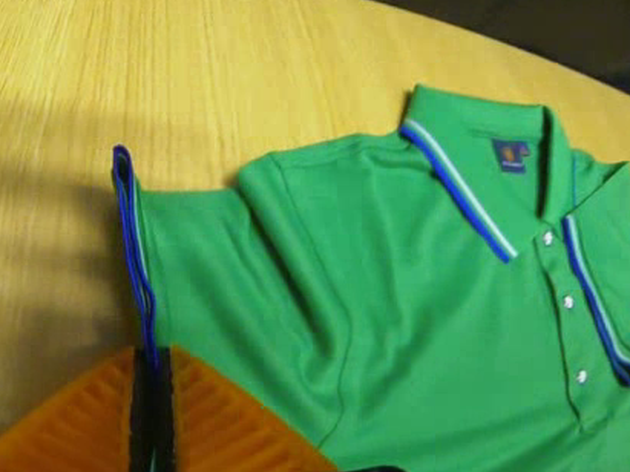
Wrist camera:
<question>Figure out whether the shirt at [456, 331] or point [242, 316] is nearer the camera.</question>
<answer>Point [242, 316].</answer>
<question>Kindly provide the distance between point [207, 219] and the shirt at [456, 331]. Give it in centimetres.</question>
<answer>12.7 centimeters.</answer>
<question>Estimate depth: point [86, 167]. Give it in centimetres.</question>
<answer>16.3 centimeters.</answer>
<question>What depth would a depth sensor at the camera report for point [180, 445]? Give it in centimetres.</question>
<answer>9.7 centimeters.</answer>
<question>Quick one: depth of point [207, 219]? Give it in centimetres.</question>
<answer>17.9 centimeters.</answer>
